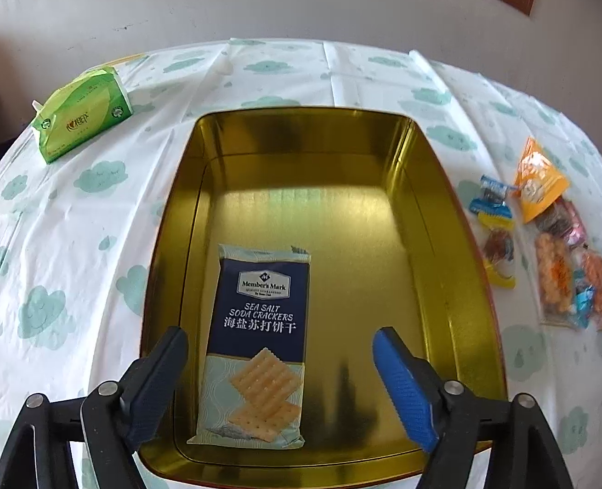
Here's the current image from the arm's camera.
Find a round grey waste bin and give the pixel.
Not in view.
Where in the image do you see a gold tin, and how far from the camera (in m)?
457,237, 0.156 m
